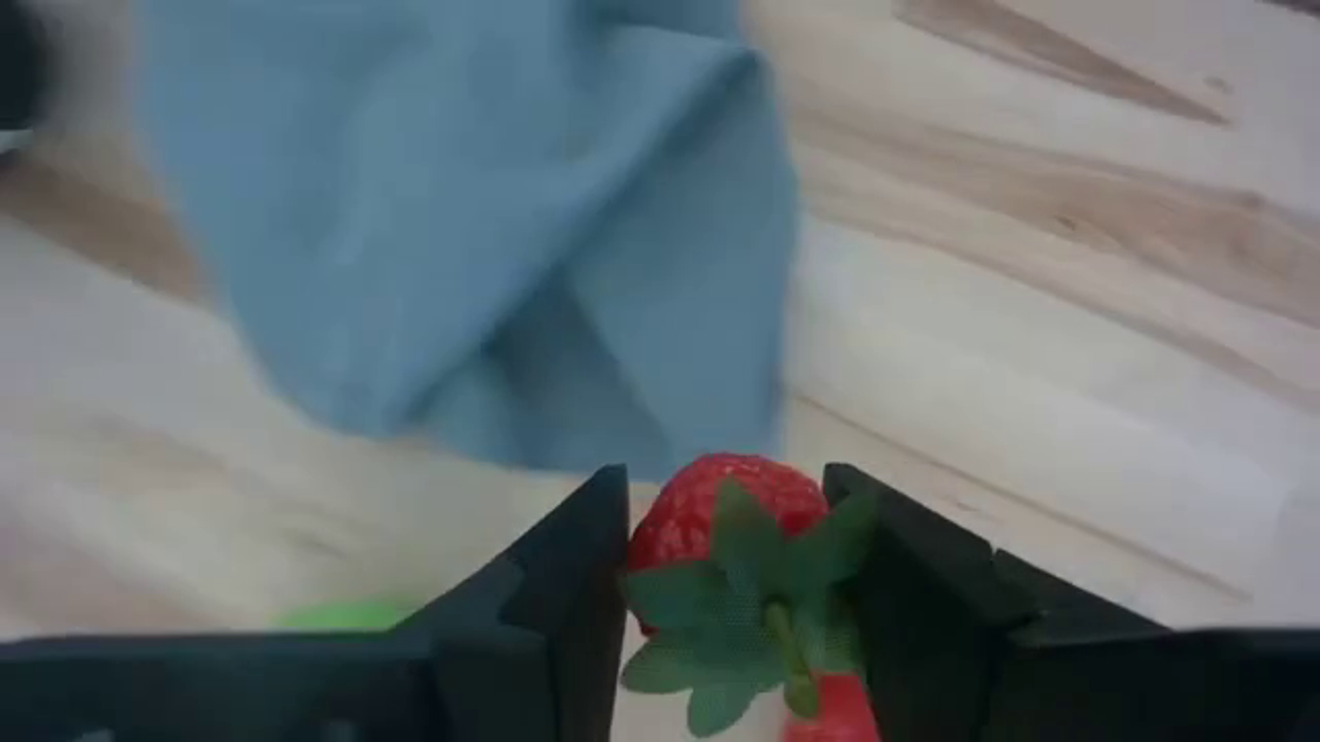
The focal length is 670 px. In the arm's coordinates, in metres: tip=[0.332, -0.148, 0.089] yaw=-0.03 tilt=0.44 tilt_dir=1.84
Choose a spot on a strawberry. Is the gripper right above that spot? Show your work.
Strawberry: pixel (720, 541)
Where the gripper would land: (727, 489)
Gap right in the picture ≈ 0.000 m
Gap up in the picture ≈ -0.004 m
Picture right, in the arm's axes = (cos(yaw), sin(yaw)) = (cos(-0.03), sin(-0.03)) = (1.000, -0.030)
Picture up, in the arm's axes = (-sin(yaw), cos(yaw)) = (0.030, 1.000)
Move = gap right · picture right + gap up · picture up = 0.000 · (1.000, -0.030) + (-0.004) · (0.030, 1.000) = (0.000, -0.004) m
Goal = tip + move = (0.332, -0.148) + (0.000, -0.004) = (0.332, -0.152) m
Length of the move = √(0.000² + (-0.004)²) = 0.004 m
Lined up (within 0.02 m)? 0.004 < 0.02, so yes
